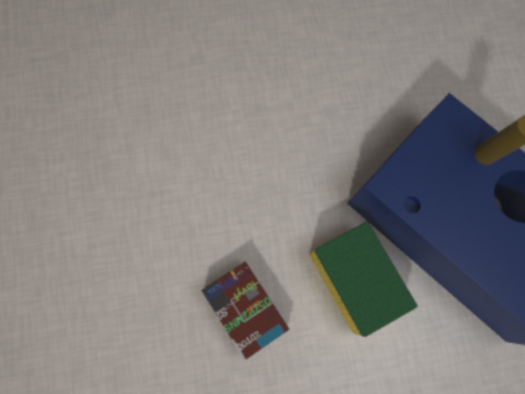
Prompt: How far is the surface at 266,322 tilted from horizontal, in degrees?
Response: 0

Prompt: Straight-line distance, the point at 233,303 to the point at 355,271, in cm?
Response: 12.0

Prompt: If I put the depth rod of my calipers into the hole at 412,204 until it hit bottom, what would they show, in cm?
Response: 0.8

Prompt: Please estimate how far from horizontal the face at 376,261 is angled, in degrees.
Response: 0

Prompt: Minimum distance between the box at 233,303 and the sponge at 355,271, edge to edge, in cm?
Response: 5.5

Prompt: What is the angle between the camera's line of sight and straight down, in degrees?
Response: 16

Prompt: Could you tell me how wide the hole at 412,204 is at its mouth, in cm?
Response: 1.6

